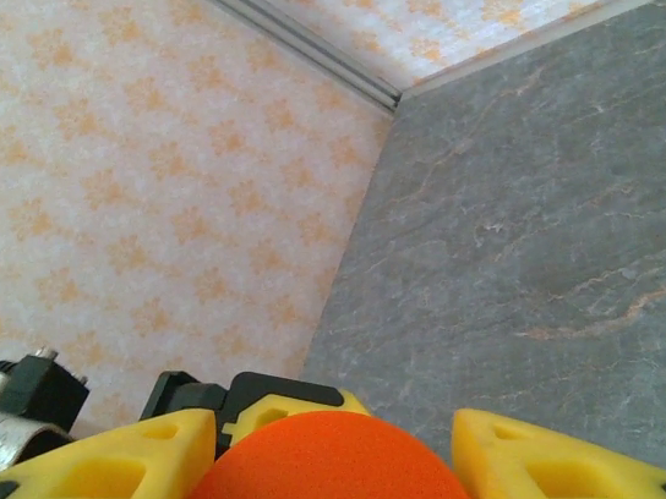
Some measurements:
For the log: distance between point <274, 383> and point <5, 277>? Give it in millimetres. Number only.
593
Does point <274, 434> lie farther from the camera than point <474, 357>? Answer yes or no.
no
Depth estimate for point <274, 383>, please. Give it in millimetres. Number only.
164
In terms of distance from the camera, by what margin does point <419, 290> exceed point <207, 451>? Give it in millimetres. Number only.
459
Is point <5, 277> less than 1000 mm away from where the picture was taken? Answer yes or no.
yes
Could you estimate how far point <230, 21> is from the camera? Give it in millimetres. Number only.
716
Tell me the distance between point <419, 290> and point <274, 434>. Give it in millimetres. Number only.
478
